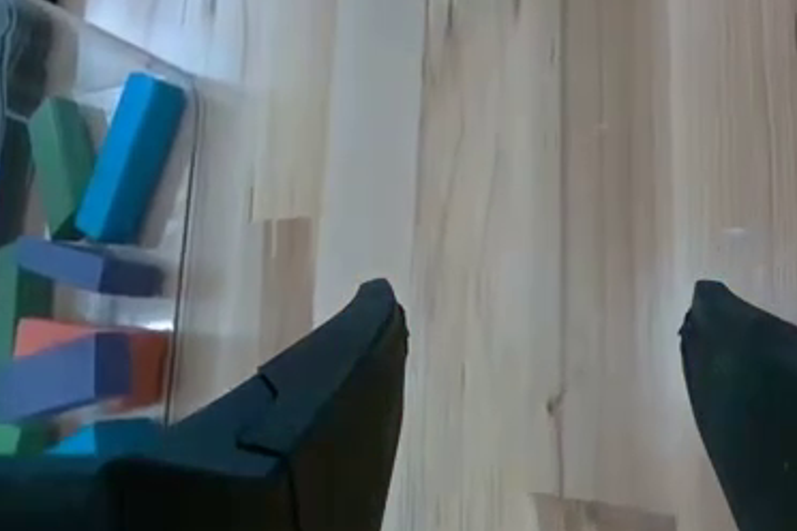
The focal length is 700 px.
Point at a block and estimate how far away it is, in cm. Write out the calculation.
Position in the image: (151, 108)
Edge pixels: (102, 241), (160, 80)
Size in the image = √((160 - 102)² + (241 - 80)²) = 171 px
Actual size ≈ 7.6 cm
Distance from the camera = focal length · actual size / size in the image = 700 · 7.6 / 171 = 31.1 cm
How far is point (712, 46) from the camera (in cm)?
19.1
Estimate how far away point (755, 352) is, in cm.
8.1
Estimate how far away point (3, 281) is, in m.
0.345
